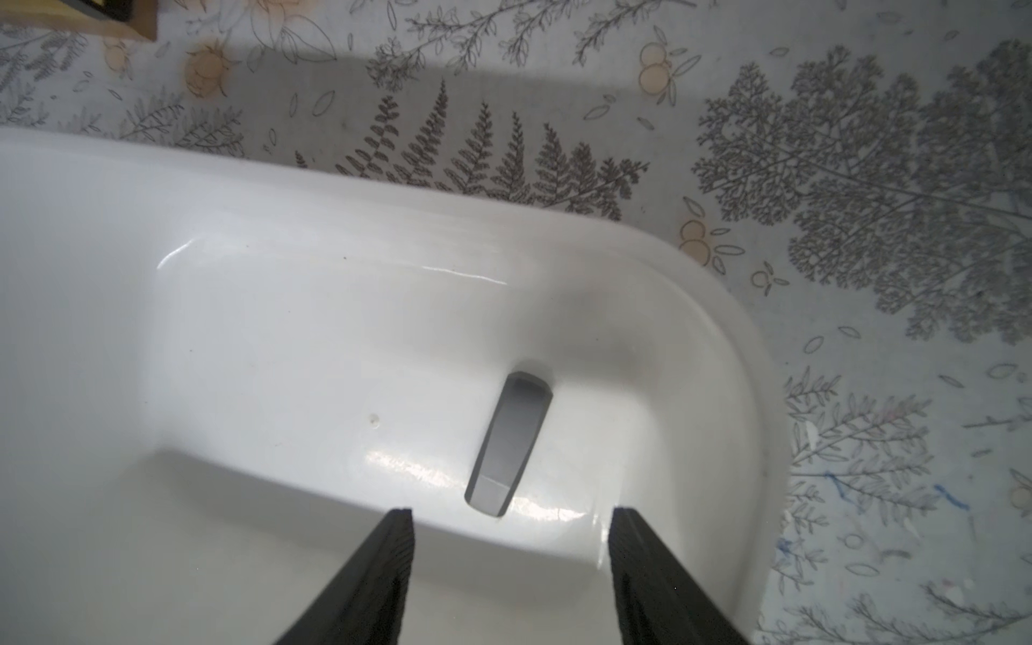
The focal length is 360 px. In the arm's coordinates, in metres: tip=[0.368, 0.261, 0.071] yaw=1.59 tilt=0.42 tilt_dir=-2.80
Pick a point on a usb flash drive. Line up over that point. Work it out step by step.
Usb flash drive: at (508, 444)
Where the gripper would land: (530, 452)
Gap right in the picture: about -0.008 m
Gap up in the picture: about 0.003 m
Picture right, in the arm's axes = (cos(yaw), sin(yaw)) = (cos(1.59), sin(1.59)) = (-0.019, 1.000)
Picture up, in the arm's axes = (-sin(yaw), cos(yaw)) = (-1.000, -0.019)
Move = gap right * picture right + gap up * picture up = -0.008 * (-0.019, 1.000) + 0.003 * (-1.000, -0.019) = (-0.003, -0.008) m
Goal = tip + move = (0.368, 0.261) + (-0.003, -0.008) = (0.365, 0.253) m
Length of the move = sqrt((-0.003)^2 + (-0.008)^2) = 0.009 m
Lined up to begin with (within 0.02 m)? 0.009 < 0.02, so yes
